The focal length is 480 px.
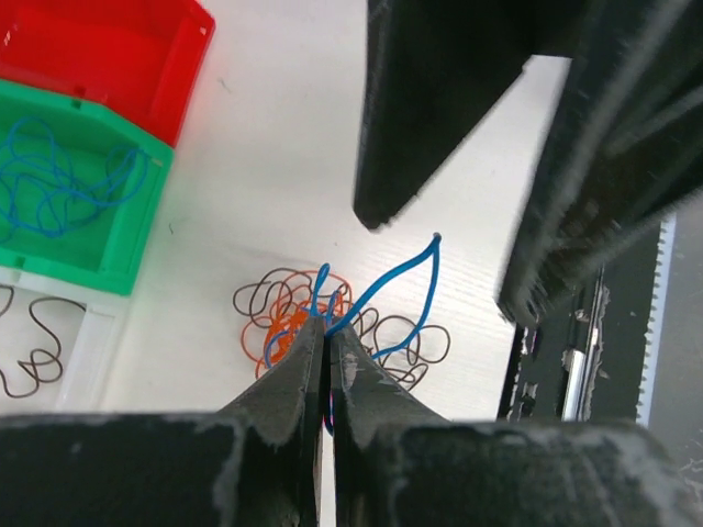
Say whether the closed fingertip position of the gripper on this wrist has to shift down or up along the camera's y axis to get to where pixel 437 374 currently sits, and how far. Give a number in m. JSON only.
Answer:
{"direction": "down", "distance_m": 0.075}

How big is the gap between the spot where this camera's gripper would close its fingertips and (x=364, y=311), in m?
0.249

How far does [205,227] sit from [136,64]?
15.8 cm

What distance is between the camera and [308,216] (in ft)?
1.335

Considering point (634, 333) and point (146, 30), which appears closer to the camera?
point (146, 30)

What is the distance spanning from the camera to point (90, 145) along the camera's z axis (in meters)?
0.364

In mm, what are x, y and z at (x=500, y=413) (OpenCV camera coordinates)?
(125, 127, 405)

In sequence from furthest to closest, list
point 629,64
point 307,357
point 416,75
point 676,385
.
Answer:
point 676,385
point 416,75
point 307,357
point 629,64

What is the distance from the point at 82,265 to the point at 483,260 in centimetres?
33.5

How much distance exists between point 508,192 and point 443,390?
7.43 inches

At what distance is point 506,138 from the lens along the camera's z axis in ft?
1.481

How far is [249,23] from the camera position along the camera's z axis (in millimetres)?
429

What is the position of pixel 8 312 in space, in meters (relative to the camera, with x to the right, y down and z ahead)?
(-0.264, 0.038, 0.352)

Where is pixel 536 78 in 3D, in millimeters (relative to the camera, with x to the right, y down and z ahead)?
(180, -181, 469)

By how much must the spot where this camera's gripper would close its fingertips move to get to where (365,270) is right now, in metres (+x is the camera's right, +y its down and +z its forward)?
(0.019, -0.013, 0.258)

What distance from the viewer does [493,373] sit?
41.0 centimetres

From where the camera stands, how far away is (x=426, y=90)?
132 mm

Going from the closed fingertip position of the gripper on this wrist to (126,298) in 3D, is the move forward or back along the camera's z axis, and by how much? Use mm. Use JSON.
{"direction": "forward", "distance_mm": 195}

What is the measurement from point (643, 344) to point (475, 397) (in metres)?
0.166

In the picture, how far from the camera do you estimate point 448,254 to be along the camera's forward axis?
1.385ft

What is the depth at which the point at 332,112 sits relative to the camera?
427 millimetres

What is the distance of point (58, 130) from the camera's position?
0.347 meters

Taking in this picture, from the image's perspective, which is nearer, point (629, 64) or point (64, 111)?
point (629, 64)

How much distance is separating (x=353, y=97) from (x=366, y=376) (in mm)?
380

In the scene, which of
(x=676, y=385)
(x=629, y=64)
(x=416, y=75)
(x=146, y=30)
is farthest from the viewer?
(x=676, y=385)

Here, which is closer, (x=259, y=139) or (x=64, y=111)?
(x=64, y=111)
